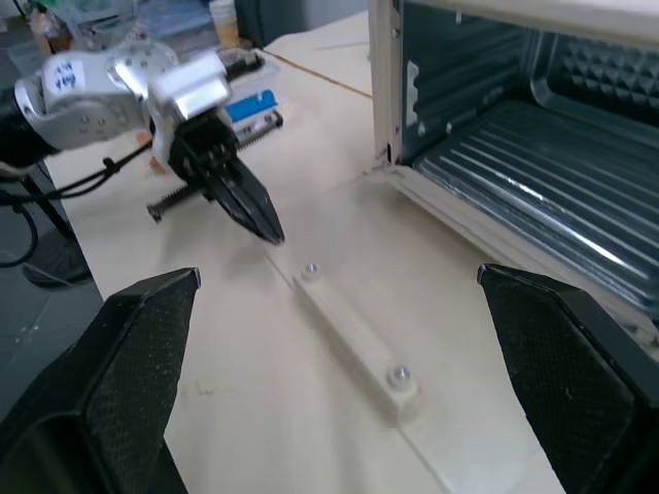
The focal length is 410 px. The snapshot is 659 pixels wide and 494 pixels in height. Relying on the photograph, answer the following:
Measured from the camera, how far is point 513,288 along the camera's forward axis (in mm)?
88

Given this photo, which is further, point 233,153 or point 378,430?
point 233,153

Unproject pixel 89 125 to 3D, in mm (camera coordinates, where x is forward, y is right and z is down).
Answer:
(313, -181, -91)

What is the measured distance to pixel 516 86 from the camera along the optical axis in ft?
1.308

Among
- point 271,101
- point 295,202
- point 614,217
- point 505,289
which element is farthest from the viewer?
point 271,101

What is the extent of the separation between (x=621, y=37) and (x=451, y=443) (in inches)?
8.48

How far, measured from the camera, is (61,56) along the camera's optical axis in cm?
30.5

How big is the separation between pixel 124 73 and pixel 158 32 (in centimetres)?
88.8

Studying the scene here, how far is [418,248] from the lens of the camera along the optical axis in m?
0.336

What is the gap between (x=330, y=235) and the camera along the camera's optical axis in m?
0.362

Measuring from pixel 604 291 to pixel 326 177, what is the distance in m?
0.265

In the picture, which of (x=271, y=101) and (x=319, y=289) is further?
(x=271, y=101)

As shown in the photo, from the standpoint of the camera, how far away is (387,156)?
37.4cm

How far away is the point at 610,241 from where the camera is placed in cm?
27.4

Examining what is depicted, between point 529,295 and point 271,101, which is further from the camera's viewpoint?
point 271,101

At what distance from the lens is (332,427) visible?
241 millimetres

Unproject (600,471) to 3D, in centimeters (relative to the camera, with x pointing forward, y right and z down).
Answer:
(6.2, 4.3, 3.5)

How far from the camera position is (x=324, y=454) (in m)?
0.230

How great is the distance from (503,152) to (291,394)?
0.267 m

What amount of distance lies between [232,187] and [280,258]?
7.3cm

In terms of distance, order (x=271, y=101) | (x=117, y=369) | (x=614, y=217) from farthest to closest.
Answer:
(x=271, y=101) > (x=614, y=217) > (x=117, y=369)

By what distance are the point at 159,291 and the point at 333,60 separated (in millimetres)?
662

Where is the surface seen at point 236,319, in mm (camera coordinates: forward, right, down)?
(308, -65, 58)
